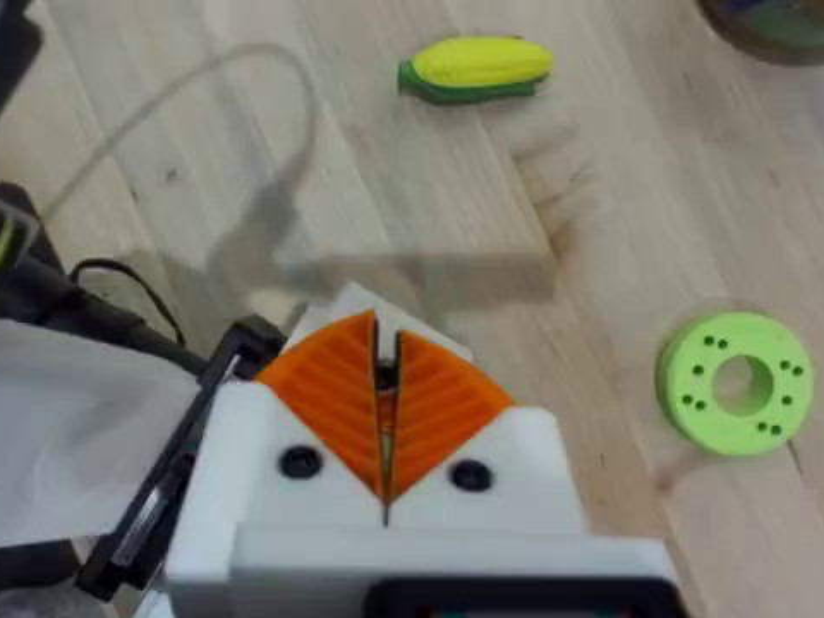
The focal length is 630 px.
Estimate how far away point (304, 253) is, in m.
0.397
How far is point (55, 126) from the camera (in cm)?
39.4
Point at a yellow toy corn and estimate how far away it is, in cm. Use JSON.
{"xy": [479, 71], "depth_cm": 36.1}
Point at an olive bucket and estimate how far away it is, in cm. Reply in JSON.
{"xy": [790, 26], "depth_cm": 34.7}
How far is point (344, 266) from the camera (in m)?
0.397
